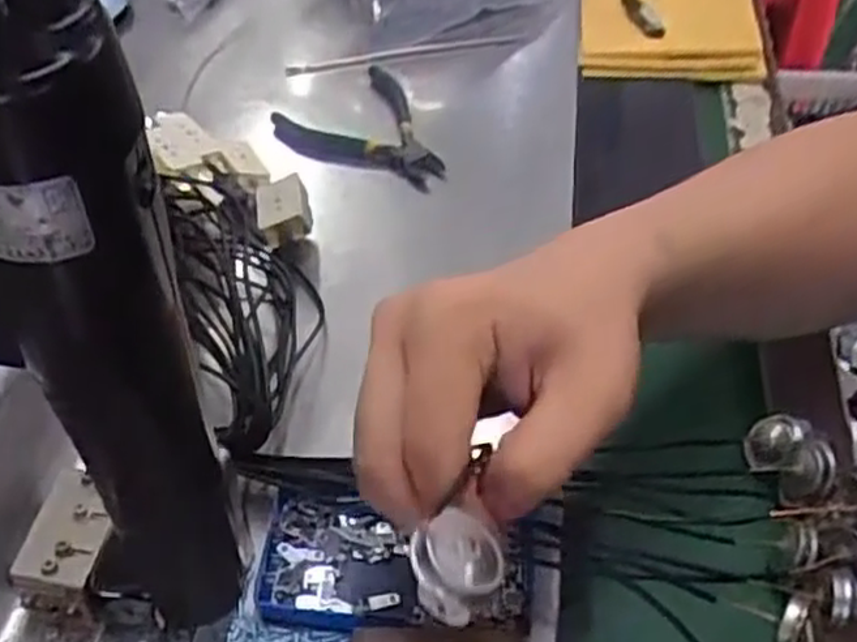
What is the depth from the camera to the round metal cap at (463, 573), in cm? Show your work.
Edges: (456, 506), (456, 627)
Physical span across the line of sight ≈ 3.3 cm
Span in the image = 627 − 506 = 121 px
Focal length ≈ 900 px
Distance = focal length × physical span / span in the image = 900 × 3.3 / 121 = 24.5 cm
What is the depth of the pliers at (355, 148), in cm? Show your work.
Edges: (375, 65), (437, 178)
Physical span across the line of sight ≈ 8.2 cm
Span in the image = √((437 − 375)² + (178 − 65)²) = 129 px
Distance = focal length × physical span / span in the image = 900 × 8.2 / 129 = 57.2 cm
